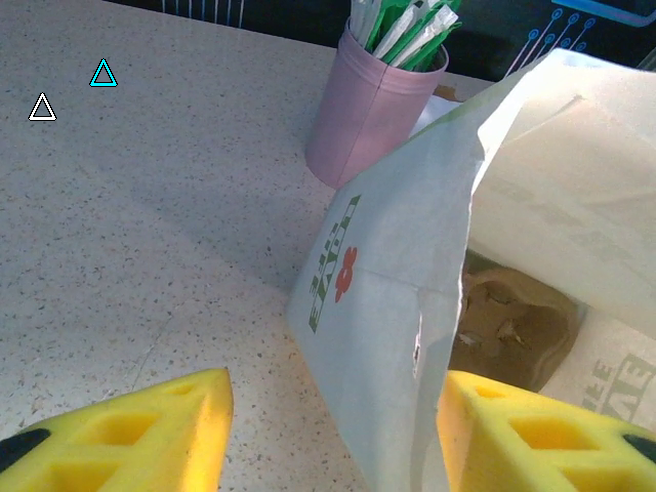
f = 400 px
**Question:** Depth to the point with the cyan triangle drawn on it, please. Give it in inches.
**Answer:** 18

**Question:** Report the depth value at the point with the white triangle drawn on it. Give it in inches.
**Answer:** 16

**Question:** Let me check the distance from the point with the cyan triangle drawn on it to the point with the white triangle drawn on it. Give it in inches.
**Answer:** 3

